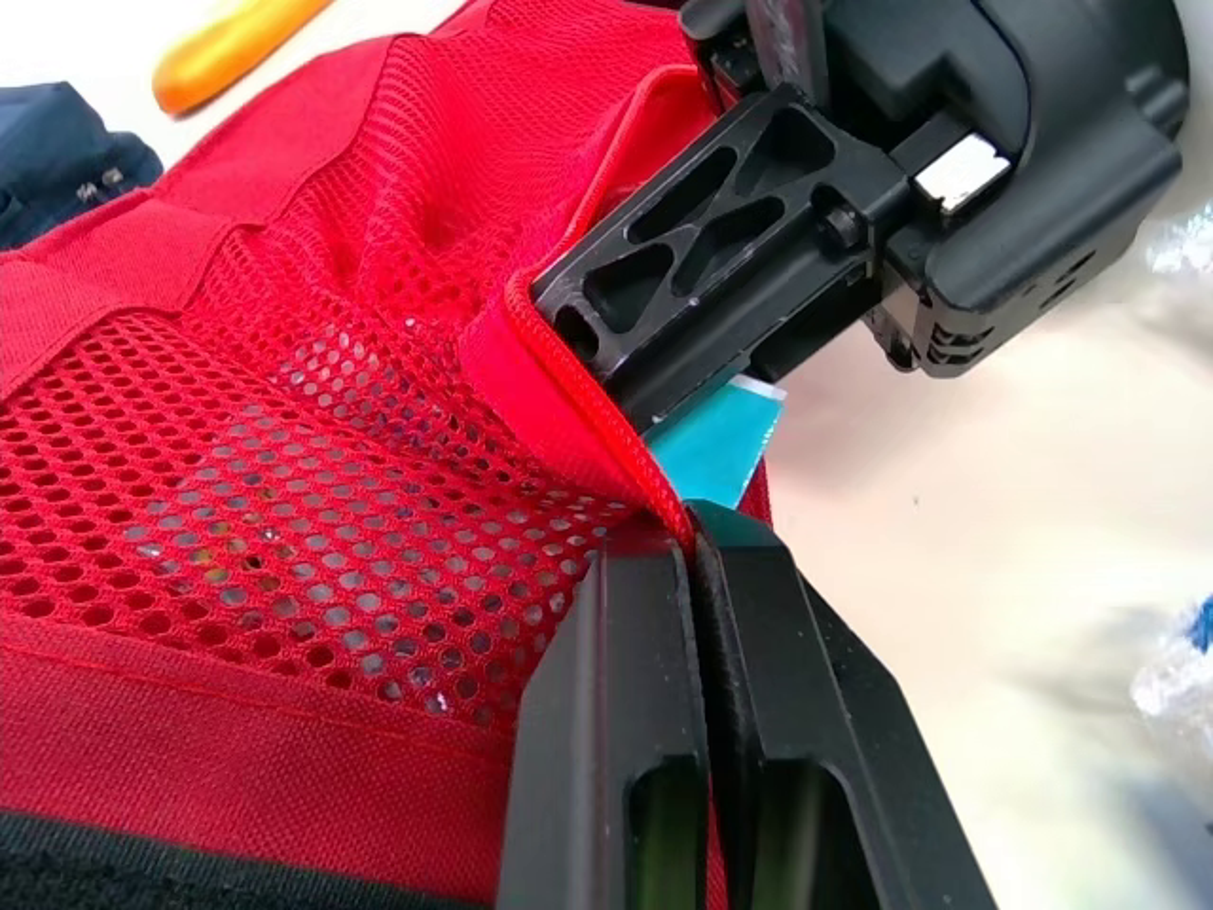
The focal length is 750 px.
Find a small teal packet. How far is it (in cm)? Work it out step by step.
Location: (715, 436)
Edges: (676, 416), (761, 459)
Size in pixels = √((761 − 676)² + (459 − 416)²) = 95 px
Actual size ≈ 1.3 cm
Distance = focal length × actual size / size in pixels = 750 × 1.3 / 95 = 10.3 cm
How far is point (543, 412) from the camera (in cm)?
9.7
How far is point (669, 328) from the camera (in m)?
0.096
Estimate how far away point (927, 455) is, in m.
0.164
